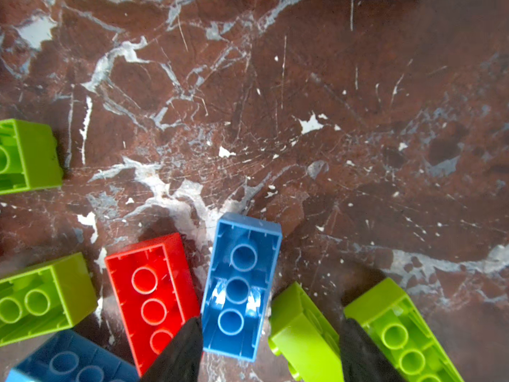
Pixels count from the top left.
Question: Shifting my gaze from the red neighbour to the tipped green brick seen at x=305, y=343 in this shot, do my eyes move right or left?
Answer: right

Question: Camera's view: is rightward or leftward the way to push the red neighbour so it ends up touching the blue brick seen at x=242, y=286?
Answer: rightward

